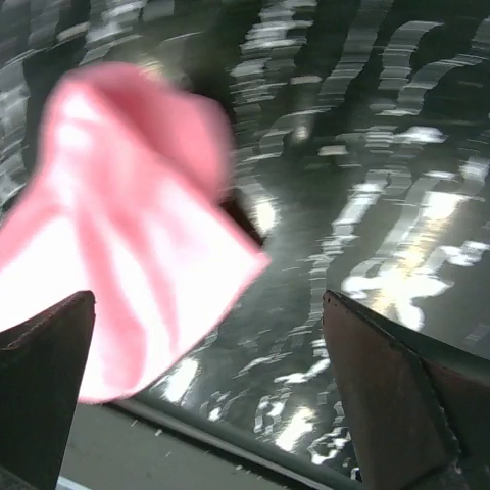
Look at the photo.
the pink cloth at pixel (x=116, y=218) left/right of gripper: left
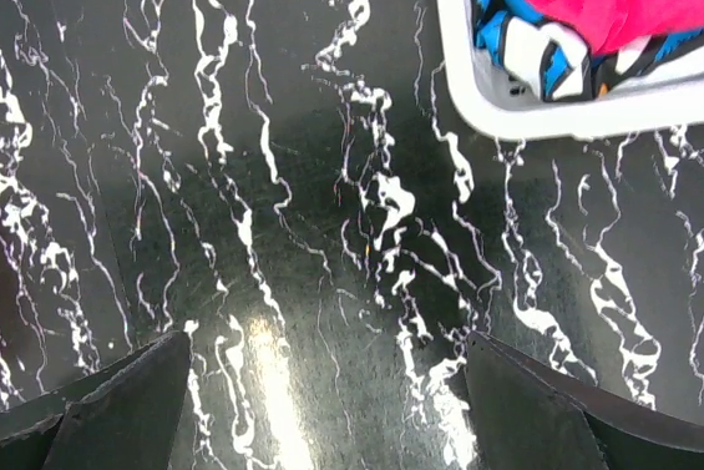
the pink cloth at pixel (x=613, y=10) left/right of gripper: right
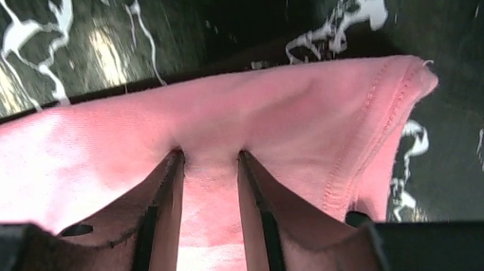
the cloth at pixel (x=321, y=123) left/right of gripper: right
